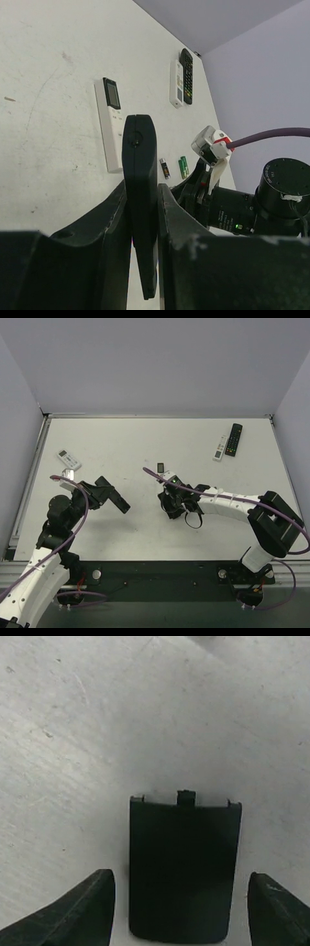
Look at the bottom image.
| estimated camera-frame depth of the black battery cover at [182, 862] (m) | 0.14 |
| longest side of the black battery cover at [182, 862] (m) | 0.06 |
